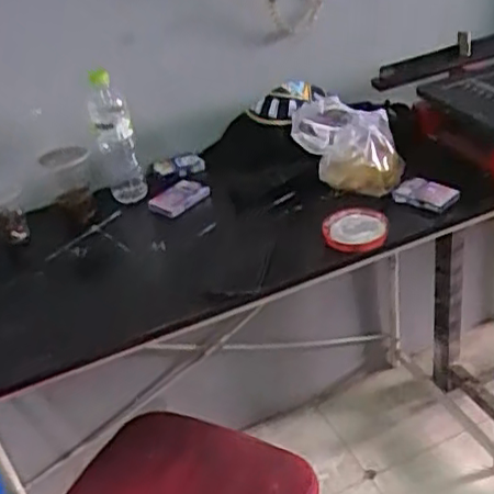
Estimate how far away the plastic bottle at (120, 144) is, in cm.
123.1
